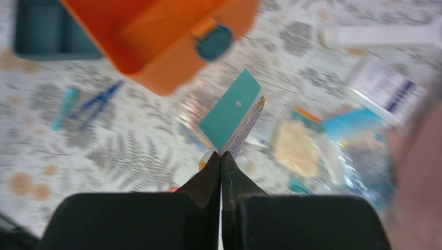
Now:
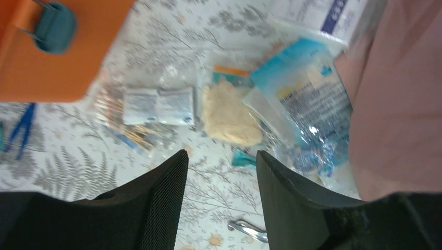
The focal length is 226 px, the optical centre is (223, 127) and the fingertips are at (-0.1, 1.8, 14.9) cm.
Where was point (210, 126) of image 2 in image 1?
[281, 153]
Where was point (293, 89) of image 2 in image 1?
[352, 144]
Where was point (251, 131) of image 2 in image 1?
[311, 166]
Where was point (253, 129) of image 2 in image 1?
[313, 165]
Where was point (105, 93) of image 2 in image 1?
[194, 98]
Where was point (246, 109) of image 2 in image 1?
[312, 148]
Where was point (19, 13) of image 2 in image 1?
[201, 25]
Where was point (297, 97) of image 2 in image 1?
[354, 150]
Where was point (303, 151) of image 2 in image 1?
[352, 192]
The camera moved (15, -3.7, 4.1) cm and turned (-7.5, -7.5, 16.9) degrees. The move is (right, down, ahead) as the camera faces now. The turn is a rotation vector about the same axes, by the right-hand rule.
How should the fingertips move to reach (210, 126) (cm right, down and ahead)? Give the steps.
Match in image 1: (281, 153)
Lens distortion: small
Corrected for the turn = (281, 153) rotated by (7.5, 7.5, -16.9) degrees = (314, 101)
Shift in x = 314 - 210 = 104 px
Pixels from centre = 314 - 223 = 91 px
Depth = (focal length * move right - pixels from centre * move ahead) / shift = (226 * 15 - 91 * 4.1) / 104 = (3390 - 373.1) / 104 = 3016.9 / 104 = 29.0 cm
Right of the camera = (x - centre x) * depth / focal length = (210 - 223) * 29.0 / 226 = -1.7 cm
Down from the camera = (y - centre y) * depth / focal length = (126 - 127) * 29.0 / 226 = -0.1 cm
Offset = (right, down, depth) - fingertips = (-1.7, -0.1, 29.0) - (-0.1, 1.8, 14.9) = (-1.6, -1.9, 14.1) cm
Between the fingers? no
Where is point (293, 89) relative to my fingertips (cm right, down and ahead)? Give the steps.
Match in image 1: (352, 144)
Lens distortion: small
Corrected for the turn = (352, 144) rotated by (7.5, 7.5, -16.9) degrees = (391, 68)
Shift in x = 391 - 293 = 98 px
Pixels from centre = 391 - 223 = 168 px
Depth = (focal length * move right - pixels from centre * move ahead) / shift = (226 * 15 - 168 * 4.1) / 98 = (3390 - 688.8) / 98 = 2701.2 / 98 = 27.6 cm
Right of the camera = (x - centre x) * depth / focal length = (293 - 223) * 27.6 / 226 = 8.5 cm
Down from the camera = (y - centre y) * depth / focal length = (89 - 127) * 27.6 / 226 = -4.6 cm
Offset = (right, down, depth) - fingertips = (8.5, -4.6, 27.6) - (-0.1, 1.8, 14.9) = (8.6, -6.4, 12.7) cm
Between the fingers? no
